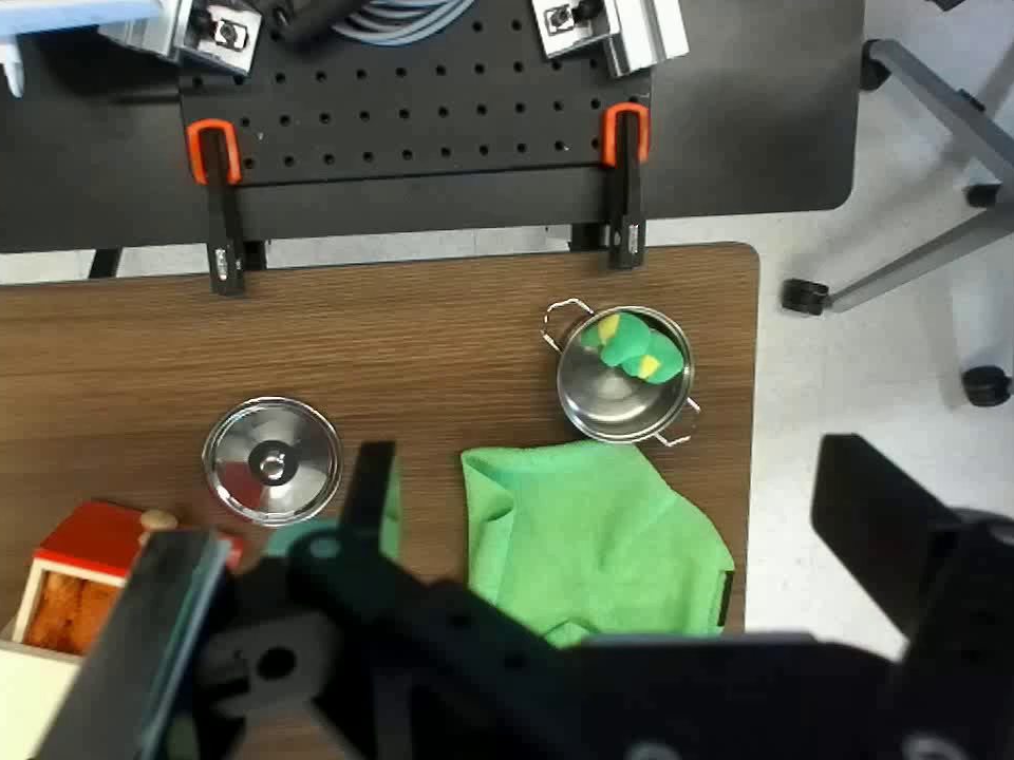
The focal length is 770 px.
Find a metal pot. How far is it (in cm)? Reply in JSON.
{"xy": [602, 400], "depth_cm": 53.8}
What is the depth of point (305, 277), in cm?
52.2
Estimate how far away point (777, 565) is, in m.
1.350
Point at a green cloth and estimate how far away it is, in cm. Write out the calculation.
Position in the image: (590, 517)
Endpoints: (466, 551), (719, 532)
Apparent span = √((719 - 466)² + (551 - 532)²) = 254 px
True span ≈ 19.0 cm
Distance from the camera = focal length · true span / apparent span = 770 · 19.0 / 254 = 57.6 cm
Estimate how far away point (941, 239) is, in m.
1.141
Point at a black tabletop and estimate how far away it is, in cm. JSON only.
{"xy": [754, 138], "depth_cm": 52.5}
